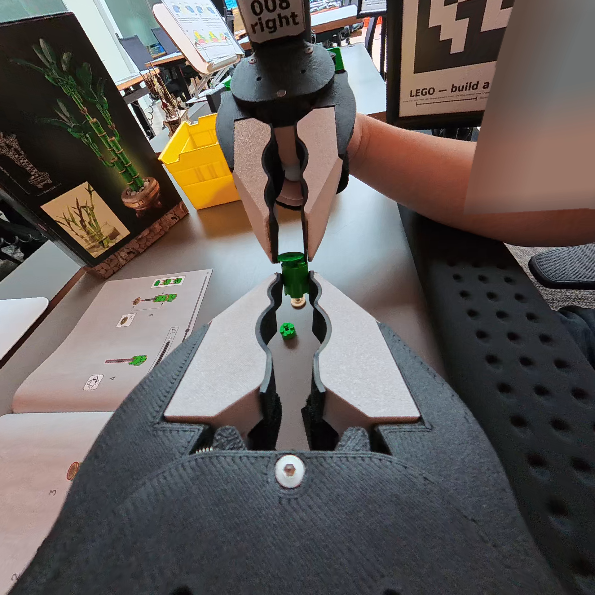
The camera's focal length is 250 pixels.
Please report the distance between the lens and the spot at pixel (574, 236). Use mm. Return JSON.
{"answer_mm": 244}
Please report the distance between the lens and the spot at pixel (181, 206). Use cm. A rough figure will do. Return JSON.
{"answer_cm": 47}
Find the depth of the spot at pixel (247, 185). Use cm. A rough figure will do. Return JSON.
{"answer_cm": 15}
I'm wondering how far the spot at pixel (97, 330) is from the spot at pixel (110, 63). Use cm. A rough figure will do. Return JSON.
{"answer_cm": 708}
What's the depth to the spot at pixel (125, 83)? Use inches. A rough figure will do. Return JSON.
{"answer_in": 79}
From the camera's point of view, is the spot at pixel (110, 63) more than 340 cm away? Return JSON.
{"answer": true}
